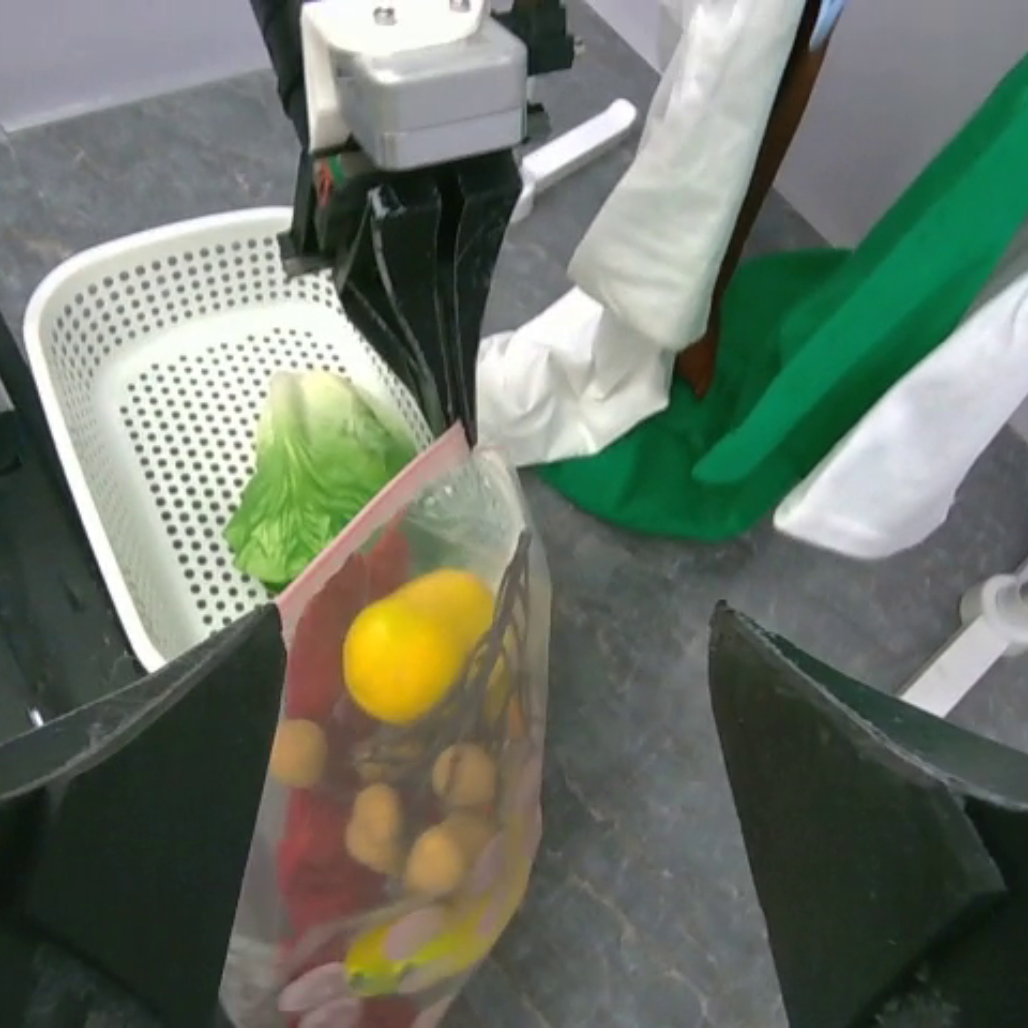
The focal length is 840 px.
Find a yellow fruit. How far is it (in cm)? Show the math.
Location: (403, 654)
Edges: (368, 714), (425, 614)
Size in pixels = √((425 - 368)² + (714 - 614)²) = 115 px
True size ≈ 4.5 cm
Depth = focal length × true size / size in pixels = 840 × 4.5 / 115 = 32.9 cm
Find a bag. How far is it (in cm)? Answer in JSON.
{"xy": [397, 819], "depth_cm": 34.0}
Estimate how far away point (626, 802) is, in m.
0.534
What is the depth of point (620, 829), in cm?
52.5
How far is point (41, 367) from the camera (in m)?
0.518
